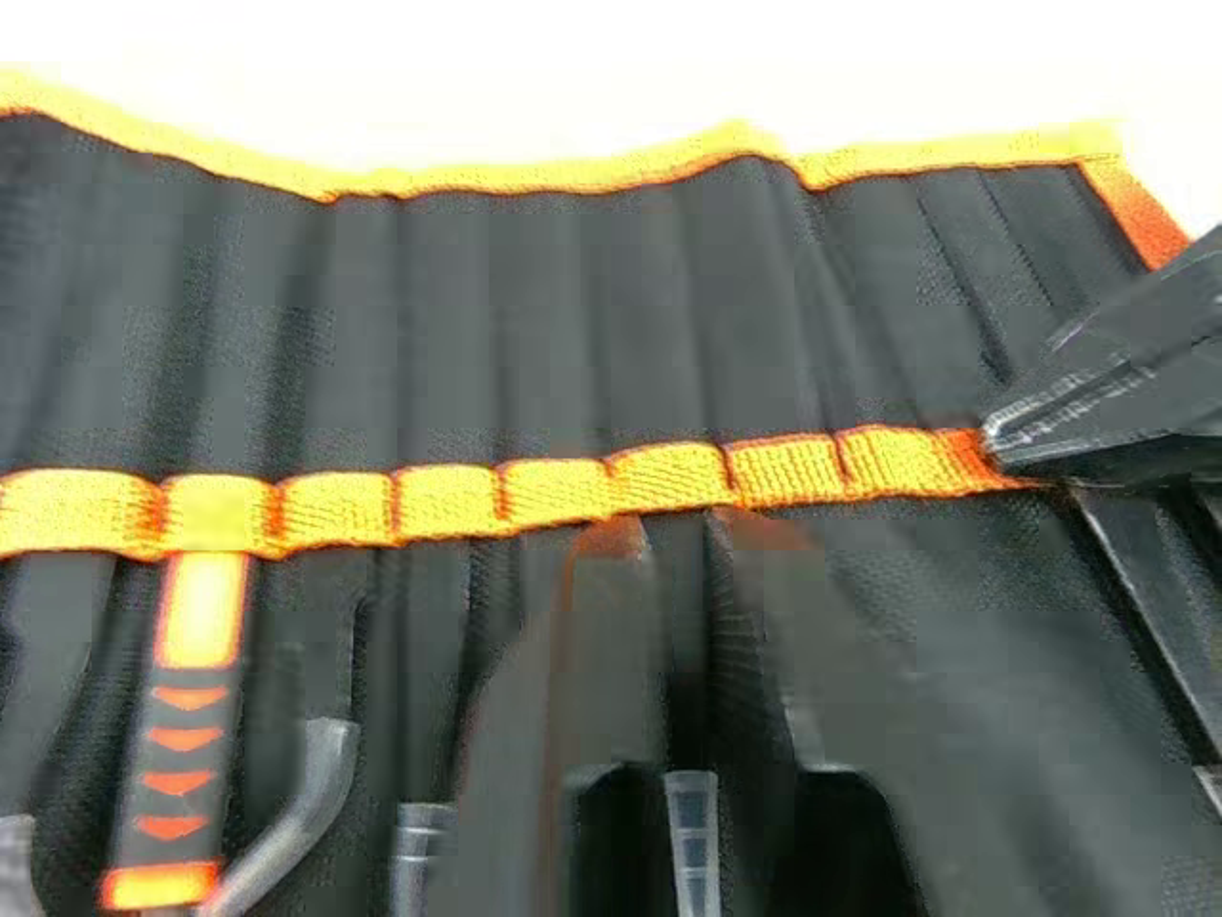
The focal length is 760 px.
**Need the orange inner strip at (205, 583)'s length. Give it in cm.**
About 1.4 centimetres

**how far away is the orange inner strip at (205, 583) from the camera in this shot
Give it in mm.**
About 93 millimetres

